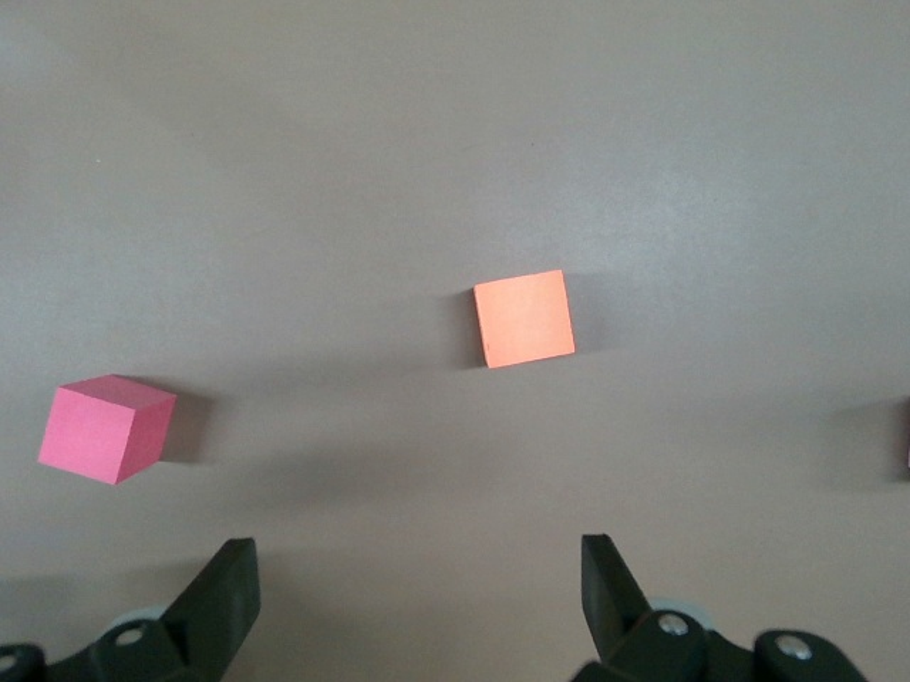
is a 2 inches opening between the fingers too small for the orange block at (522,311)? yes
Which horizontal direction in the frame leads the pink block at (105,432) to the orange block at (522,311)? right
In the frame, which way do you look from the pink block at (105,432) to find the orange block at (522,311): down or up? up
